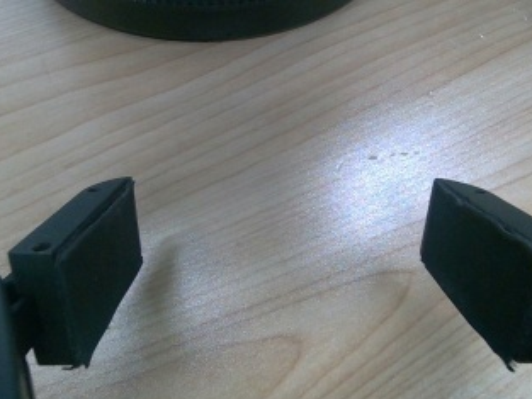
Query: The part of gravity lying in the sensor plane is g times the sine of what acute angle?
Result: 26°
